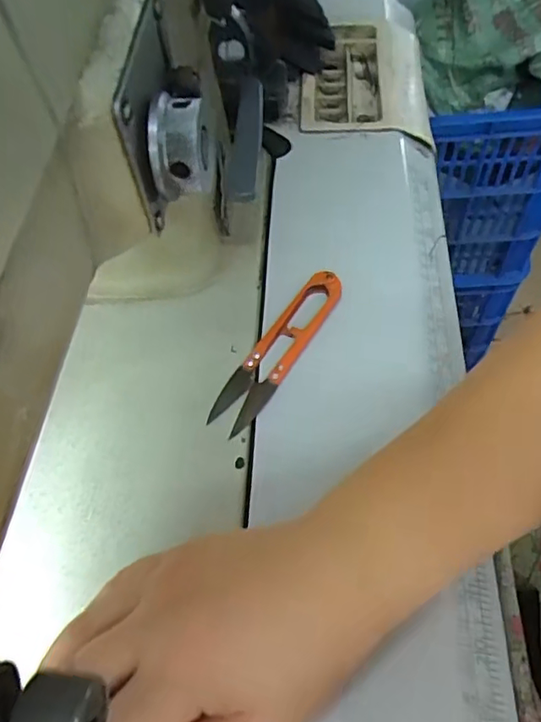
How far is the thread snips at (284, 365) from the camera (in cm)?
33.0
